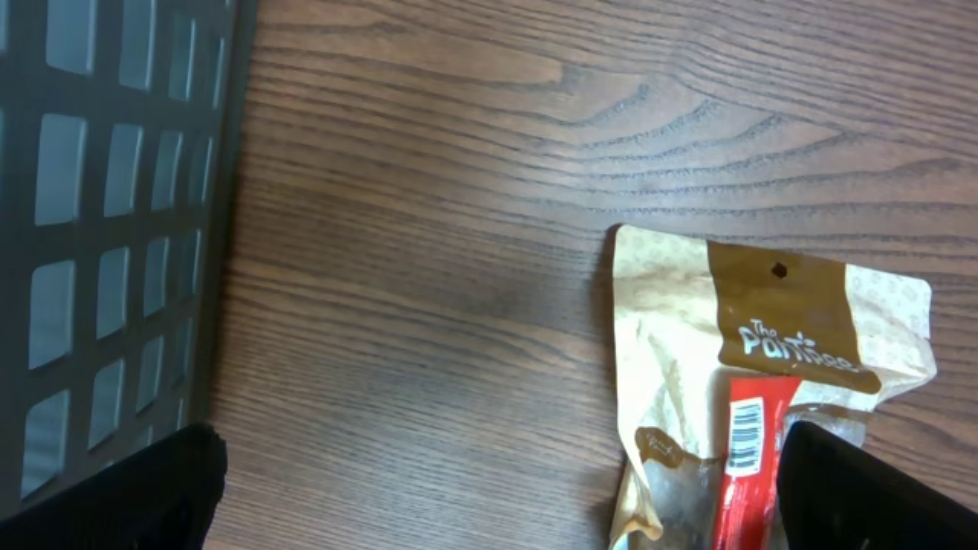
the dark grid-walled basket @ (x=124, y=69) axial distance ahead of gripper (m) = 0.08
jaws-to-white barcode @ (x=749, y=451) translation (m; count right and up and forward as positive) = [0.05, 0.00, 0.00]
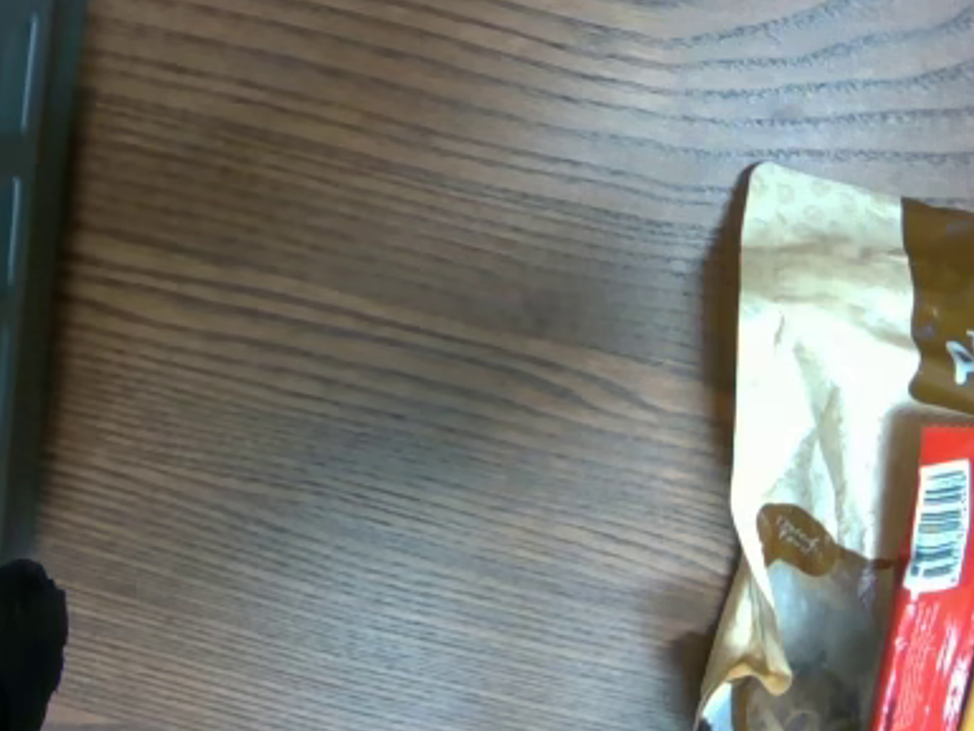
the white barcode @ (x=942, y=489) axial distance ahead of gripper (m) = 0.09
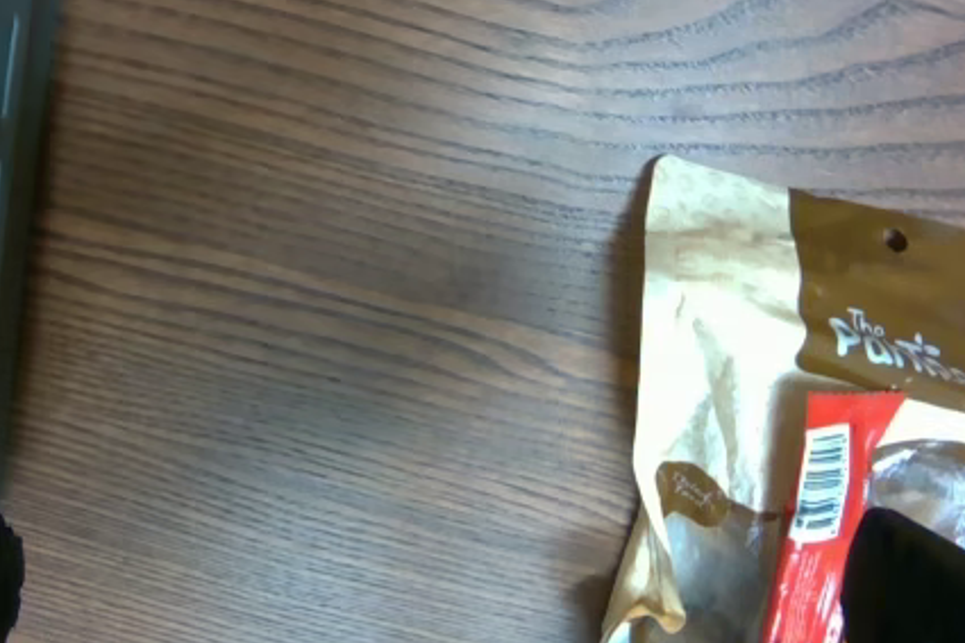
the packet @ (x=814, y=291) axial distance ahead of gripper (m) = 0.12
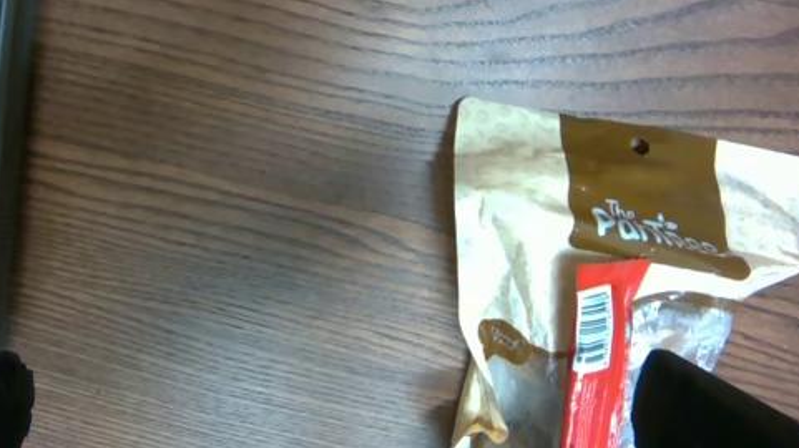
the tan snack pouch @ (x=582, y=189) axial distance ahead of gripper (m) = 0.12
